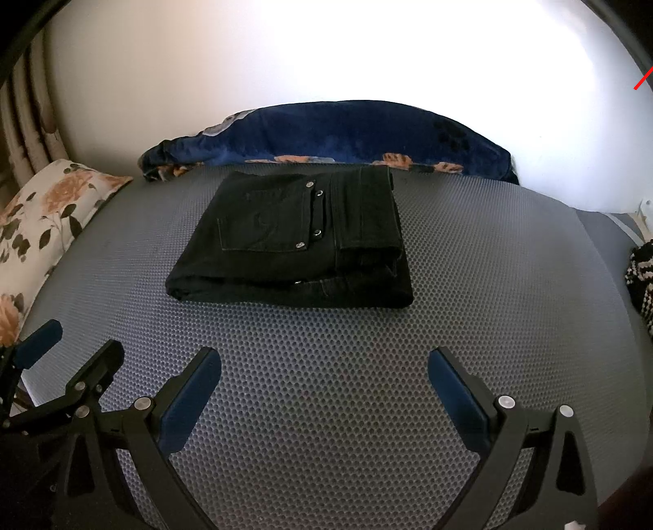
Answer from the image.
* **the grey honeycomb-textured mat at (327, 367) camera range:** 8.0 inches
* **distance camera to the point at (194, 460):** 5.8 inches
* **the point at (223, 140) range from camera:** 15.9 inches
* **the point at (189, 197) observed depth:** 15.9 inches
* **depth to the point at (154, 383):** 7.5 inches
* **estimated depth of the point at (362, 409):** 7.0 inches
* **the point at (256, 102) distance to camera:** 16.8 inches
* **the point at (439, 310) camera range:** 9.1 inches
